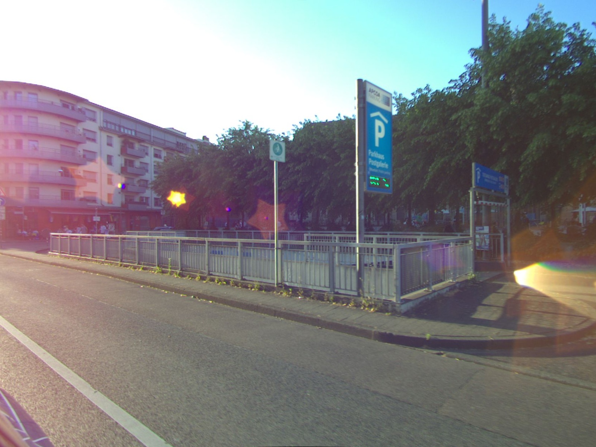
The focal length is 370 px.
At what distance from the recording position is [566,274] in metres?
10.5

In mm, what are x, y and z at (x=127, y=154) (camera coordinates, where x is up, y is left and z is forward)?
(10292, 26154, 57589)

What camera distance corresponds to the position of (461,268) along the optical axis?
8250 mm

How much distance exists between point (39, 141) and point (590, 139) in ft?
178

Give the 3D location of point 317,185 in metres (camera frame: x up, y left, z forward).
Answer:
(2.14, -1.13, 21.69)

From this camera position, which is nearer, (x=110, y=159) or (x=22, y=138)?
(x=22, y=138)

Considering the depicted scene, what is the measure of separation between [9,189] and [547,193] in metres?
54.2

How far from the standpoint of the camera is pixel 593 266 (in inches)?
432

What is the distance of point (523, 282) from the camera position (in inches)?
365

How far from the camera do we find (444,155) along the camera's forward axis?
586 inches

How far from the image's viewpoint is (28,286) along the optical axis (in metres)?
9.71

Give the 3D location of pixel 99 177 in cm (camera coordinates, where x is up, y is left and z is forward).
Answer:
(637, 2852, 5390)

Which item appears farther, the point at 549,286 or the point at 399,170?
the point at 399,170

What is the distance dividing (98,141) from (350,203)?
45254 mm

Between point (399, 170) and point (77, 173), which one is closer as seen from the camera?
point (399, 170)

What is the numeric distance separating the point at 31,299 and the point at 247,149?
19452 mm

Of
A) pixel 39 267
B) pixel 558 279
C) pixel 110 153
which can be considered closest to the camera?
pixel 558 279

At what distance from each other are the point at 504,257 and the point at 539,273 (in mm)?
1210

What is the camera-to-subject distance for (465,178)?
46.7ft

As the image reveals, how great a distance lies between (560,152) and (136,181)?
60528 mm

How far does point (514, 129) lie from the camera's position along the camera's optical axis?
482 inches

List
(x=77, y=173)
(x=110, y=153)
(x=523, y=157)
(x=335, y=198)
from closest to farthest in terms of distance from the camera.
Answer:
(x=523, y=157), (x=335, y=198), (x=77, y=173), (x=110, y=153)

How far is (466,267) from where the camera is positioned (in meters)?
8.49
